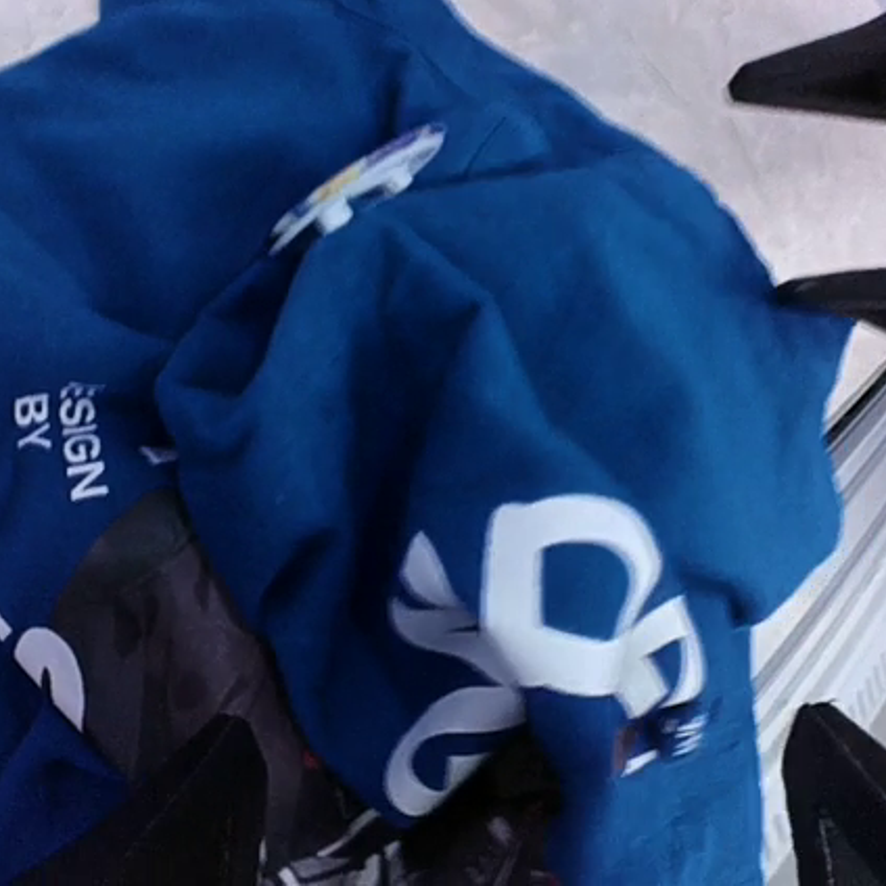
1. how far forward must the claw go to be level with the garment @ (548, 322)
The garment @ (548, 322): 65 millimeters.
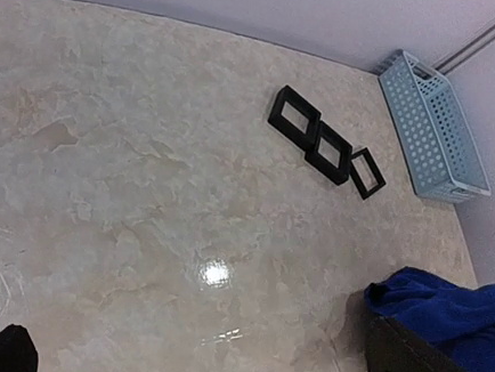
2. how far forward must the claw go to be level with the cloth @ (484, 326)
The cloth @ (484, 326): 102 millimeters.
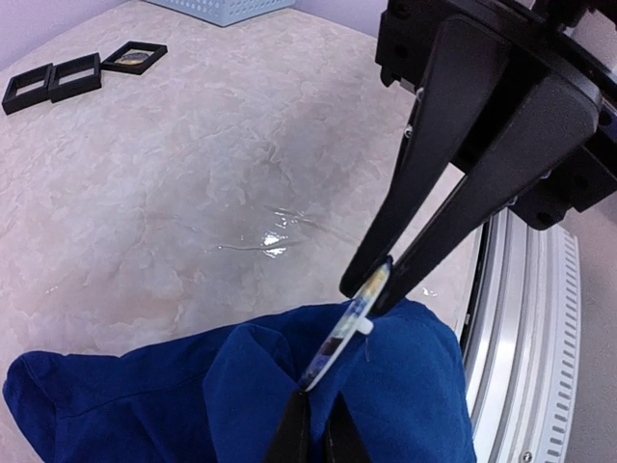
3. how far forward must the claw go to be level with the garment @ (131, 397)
The garment @ (131, 397): 46 millimeters.
